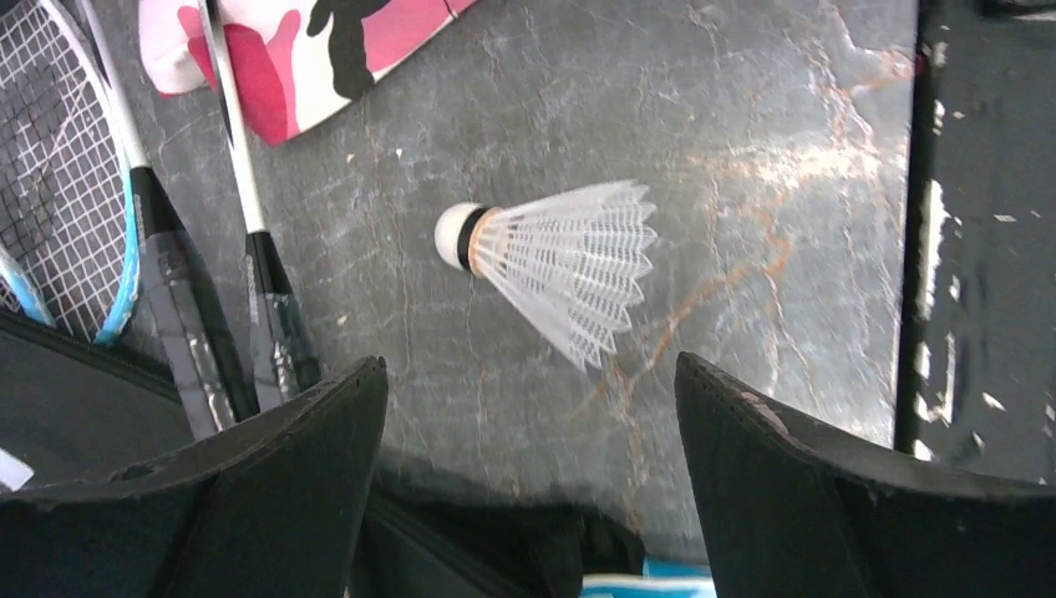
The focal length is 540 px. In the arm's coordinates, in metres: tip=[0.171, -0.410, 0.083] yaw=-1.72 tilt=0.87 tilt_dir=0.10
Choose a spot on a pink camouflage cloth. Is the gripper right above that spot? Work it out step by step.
Pink camouflage cloth: at (316, 49)
Spot straight below the gripper: (580, 339)
Offset right in the image ≈ -0.103 m
Offset up in the image ≈ 0.118 m
Image right, in the arm's axes = (cos(yaw), sin(yaw)) = (cos(-1.72), sin(-1.72)) = (-0.149, -0.989)
Image up, in the arm's axes = (-sin(yaw), cos(yaw)) = (0.989, -0.149)
Move = offset right * image right + offset up * image up = -0.103 * (-0.149, -0.989) + 0.118 * (0.989, -0.149) = (0.132, 0.084) m
Goal = tip + move = (0.171, -0.410) + (0.132, 0.084) = (0.303, -0.326) m
Distance to move = sqrt(0.132^2 + 0.084^2) = 0.156 m
Lined up (within 0.02 m)? 0.156 >= 0.02, so no
